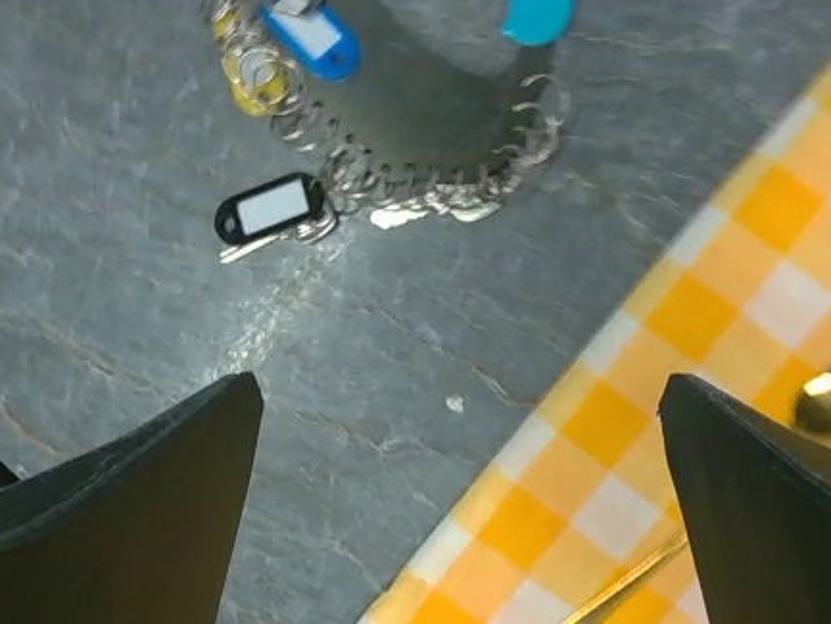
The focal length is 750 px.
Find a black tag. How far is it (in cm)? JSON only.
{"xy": [290, 200], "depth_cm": 30.9}
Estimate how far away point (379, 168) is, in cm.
30.7
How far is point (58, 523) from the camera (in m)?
0.08
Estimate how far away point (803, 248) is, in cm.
27.9
